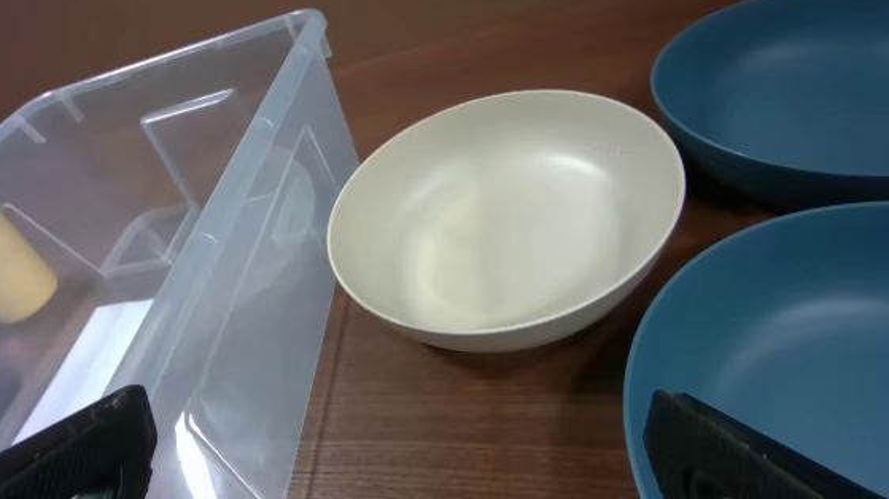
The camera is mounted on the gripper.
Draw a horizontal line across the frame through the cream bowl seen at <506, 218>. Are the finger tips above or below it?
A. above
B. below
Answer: B
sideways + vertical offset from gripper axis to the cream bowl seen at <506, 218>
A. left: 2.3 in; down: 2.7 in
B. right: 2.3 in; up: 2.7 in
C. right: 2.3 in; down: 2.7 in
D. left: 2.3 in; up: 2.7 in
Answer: C
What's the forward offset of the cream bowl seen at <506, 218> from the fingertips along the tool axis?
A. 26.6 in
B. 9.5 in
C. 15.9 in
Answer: B
